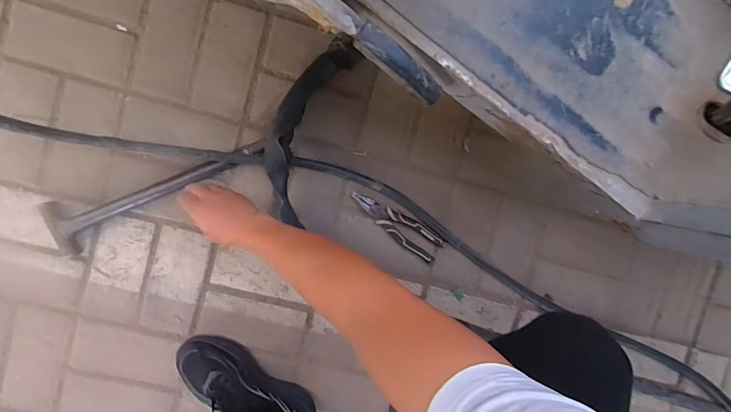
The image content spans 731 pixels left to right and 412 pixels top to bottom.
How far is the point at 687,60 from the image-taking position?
44.7 centimetres

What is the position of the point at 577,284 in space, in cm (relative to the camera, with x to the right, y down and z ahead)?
(41.5, 15.3, 76.1)

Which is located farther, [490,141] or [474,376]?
[490,141]

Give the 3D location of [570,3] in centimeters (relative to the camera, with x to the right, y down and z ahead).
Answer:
(22.4, -22.0, 42.5)

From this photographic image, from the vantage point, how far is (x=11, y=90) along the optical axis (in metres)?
0.63

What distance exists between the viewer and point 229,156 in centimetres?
64.8

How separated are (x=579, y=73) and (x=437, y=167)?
0.32m

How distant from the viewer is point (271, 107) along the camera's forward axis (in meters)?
0.68

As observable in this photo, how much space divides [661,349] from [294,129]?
0.87 m

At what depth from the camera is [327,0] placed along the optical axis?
0.37 m

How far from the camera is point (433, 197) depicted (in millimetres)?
725

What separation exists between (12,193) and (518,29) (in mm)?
806

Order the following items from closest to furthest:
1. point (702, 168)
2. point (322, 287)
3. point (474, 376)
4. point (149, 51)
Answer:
point (474, 376), point (322, 287), point (702, 168), point (149, 51)

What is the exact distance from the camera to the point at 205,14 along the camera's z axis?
2.151 feet

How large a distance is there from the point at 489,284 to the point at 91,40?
32.29 inches

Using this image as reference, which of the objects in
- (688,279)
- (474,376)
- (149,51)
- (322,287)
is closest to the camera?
(474,376)

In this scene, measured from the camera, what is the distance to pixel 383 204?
710 mm

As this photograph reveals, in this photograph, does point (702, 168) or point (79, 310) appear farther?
point (79, 310)

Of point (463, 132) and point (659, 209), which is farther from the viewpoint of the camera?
point (463, 132)

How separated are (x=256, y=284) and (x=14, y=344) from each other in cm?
42.4

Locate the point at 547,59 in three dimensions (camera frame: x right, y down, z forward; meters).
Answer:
(0.202, -0.162, 0.431)

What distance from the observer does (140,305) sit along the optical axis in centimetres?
68.8

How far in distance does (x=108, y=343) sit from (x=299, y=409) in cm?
35.8
